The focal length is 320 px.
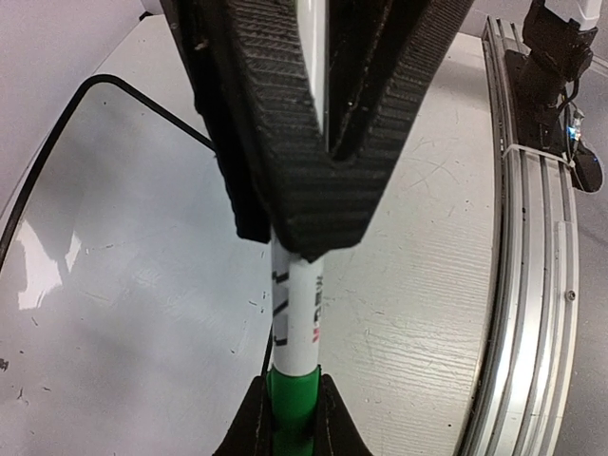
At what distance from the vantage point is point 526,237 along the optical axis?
27.2cm

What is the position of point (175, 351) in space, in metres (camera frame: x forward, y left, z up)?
(0.185, 0.076, -0.082)

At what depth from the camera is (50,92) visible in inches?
18.09

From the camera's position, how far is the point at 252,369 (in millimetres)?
229

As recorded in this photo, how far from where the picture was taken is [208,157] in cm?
22.8

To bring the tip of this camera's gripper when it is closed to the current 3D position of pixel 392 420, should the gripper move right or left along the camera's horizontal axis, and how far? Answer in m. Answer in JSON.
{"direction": "right", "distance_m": 0.083}

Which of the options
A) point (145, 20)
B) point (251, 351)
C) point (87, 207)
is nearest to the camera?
point (87, 207)

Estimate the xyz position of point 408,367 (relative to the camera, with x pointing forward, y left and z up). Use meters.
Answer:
(0.253, -0.098, -0.127)

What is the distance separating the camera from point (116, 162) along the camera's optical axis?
0.567 ft

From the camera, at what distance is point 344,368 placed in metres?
0.261

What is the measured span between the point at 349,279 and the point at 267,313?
0.283ft

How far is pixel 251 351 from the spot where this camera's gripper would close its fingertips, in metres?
0.149

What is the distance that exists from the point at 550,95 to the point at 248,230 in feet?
1.473

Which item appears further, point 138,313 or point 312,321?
point 138,313

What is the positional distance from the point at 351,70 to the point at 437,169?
317 millimetres

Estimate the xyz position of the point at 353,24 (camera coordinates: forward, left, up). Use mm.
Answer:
(51, -11, 36)

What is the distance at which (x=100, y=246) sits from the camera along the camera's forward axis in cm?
16.0

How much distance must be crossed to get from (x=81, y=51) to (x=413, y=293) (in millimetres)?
712

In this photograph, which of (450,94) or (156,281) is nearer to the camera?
(156,281)

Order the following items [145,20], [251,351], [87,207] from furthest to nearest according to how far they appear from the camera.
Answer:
[145,20]
[251,351]
[87,207]

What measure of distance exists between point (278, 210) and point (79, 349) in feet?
0.534

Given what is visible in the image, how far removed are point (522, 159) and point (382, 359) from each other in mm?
274

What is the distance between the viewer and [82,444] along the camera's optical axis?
125mm

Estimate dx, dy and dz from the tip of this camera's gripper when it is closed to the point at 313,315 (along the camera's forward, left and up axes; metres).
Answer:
(-0.033, -0.003, 0.034)

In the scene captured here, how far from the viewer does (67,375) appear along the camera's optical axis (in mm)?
130

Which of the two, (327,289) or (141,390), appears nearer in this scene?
(141,390)

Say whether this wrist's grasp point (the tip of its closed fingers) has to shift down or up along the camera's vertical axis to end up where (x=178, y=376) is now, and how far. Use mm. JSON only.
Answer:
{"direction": "down", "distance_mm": 47}
